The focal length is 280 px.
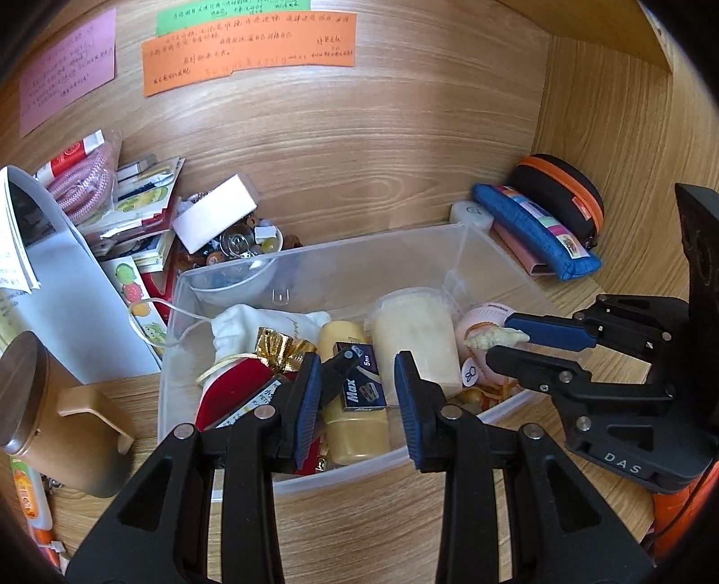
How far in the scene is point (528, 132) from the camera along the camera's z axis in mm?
326

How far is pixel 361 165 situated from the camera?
0.290 meters

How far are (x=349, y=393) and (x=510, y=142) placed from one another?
41.3 cm

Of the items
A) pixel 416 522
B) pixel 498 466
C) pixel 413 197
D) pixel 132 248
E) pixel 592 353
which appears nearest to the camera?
pixel 498 466

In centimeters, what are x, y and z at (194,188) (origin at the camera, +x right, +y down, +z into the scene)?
(-16.8, -10.5, 23.1)

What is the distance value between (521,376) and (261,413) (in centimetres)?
12.1

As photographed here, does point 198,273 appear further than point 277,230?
No

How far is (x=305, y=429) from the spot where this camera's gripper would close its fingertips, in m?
0.054

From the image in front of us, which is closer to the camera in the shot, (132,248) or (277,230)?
(132,248)

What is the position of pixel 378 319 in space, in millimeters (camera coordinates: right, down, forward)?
(12, 18, 177)

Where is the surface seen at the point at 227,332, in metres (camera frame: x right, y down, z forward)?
(-0.086, 0.027, 0.163)

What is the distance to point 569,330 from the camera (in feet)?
0.400

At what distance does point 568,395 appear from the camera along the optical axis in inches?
3.49

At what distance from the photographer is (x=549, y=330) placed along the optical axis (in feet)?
0.434

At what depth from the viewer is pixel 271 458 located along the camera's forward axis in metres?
0.065

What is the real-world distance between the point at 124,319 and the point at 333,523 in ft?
0.686

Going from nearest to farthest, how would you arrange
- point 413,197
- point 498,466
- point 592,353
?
point 498,466 < point 592,353 < point 413,197

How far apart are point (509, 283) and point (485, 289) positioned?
0.035 m

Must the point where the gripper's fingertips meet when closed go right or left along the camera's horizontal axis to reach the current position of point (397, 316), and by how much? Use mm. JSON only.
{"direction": "right", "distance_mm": 24}

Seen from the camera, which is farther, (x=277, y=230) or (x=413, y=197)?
(x=413, y=197)

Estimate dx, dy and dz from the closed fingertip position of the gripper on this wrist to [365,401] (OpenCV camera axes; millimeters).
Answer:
(4, 29, 20)

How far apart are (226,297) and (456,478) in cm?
20.6

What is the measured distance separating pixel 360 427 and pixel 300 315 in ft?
0.334

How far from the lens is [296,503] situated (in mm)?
135

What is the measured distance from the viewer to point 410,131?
28.2cm

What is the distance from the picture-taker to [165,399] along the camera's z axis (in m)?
0.110

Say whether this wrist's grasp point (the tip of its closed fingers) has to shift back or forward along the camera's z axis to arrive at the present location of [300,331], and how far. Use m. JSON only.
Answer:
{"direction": "forward", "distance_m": 0.062}
